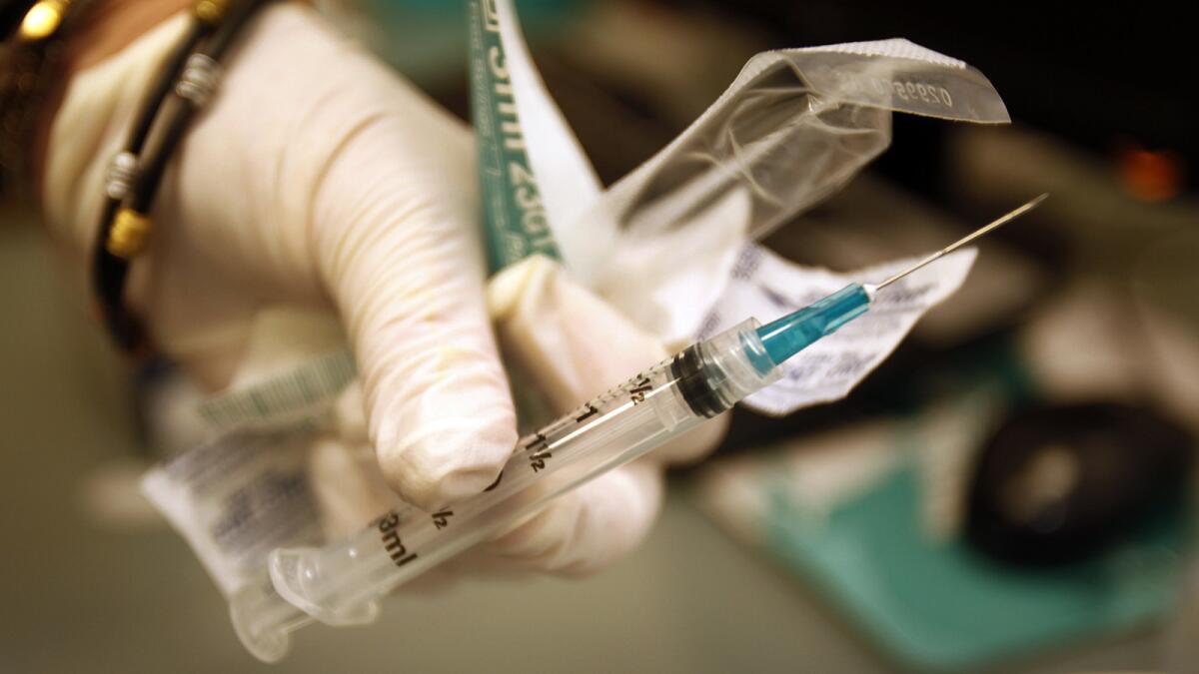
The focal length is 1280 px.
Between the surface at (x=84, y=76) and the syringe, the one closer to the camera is the syringe.
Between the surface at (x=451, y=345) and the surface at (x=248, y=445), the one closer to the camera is the surface at (x=451, y=345).
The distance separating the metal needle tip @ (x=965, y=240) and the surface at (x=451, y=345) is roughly 70 millimeters.
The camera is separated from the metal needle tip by 159 millimeters.
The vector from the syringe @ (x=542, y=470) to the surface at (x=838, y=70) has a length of 64 millimeters.
